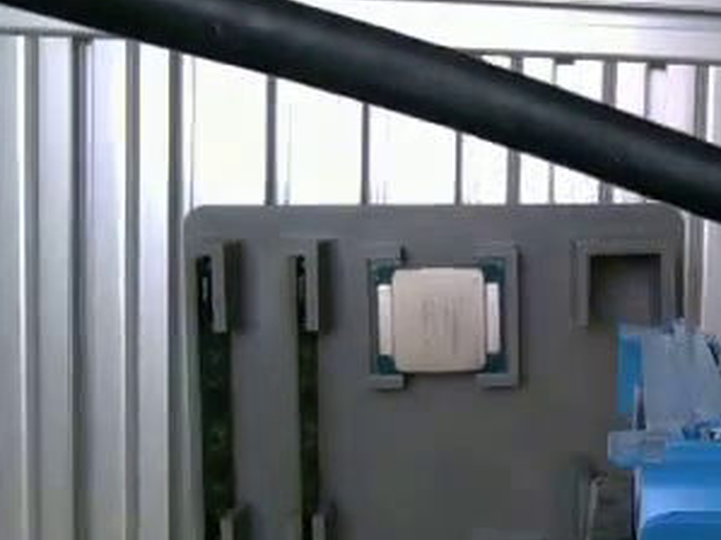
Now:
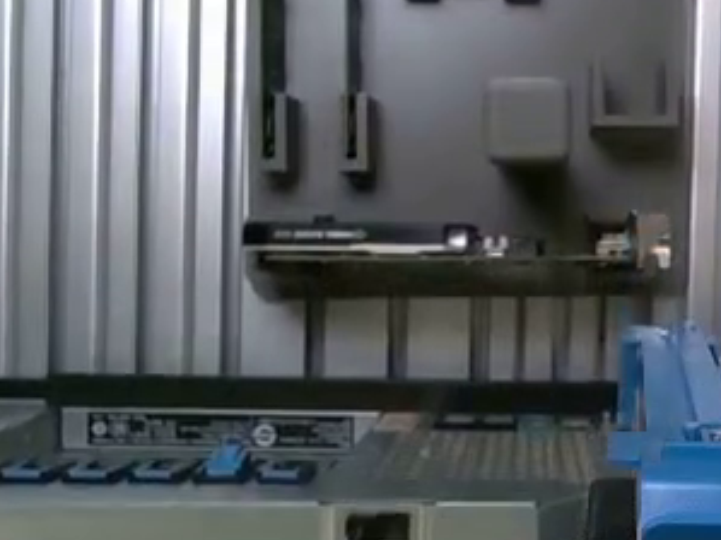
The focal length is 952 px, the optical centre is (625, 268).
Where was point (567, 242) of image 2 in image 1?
out of view
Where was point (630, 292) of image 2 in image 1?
out of view
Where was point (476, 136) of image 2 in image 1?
[447, 530]
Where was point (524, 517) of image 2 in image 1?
out of view
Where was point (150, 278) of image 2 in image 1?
out of view
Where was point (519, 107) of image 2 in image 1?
out of view
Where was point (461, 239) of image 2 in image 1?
out of view
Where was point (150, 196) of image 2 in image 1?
out of view
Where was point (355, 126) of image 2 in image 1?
out of view
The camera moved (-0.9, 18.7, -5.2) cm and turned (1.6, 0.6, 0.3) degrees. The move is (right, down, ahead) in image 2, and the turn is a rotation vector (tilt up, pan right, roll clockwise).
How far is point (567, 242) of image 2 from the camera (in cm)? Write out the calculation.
Match in image 1: out of view, so can't triangulate
Estimated depth ≈ 45.8 cm
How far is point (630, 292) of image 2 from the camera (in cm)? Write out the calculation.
Match in image 1: out of view, so can't triangulate
Estimated depth ≈ 46.8 cm
